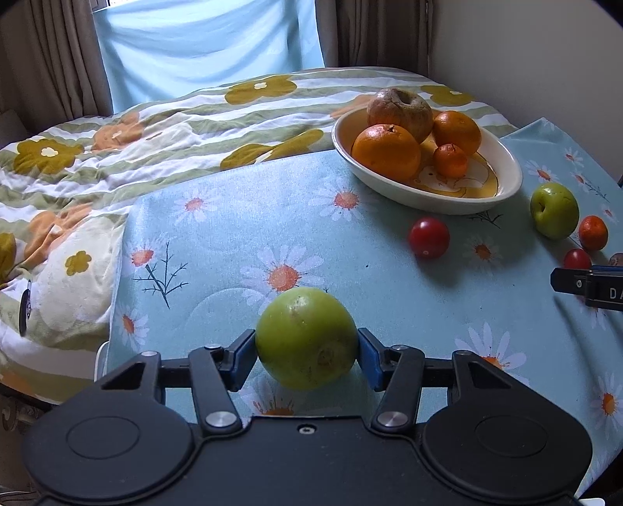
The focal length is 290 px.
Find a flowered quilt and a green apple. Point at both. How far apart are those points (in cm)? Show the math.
Flowered quilt: at (70, 183), depth ~ 67.0 cm
Green apple: at (306, 334), depth ~ 12.1 cm
Offset across the image ~ 82.0 cm
Depth offset = 67.0 - 12.1 = 54.9 cm
Distance = sqrt(offset across the image**2 + depth offset**2) = sqrt(82.0**2 + 54.9**2) = 98.7 cm
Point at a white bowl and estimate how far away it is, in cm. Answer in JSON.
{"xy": [353, 122], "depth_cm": 29.2}
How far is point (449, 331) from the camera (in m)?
0.171
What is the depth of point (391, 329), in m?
0.176
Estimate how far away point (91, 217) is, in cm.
57.2
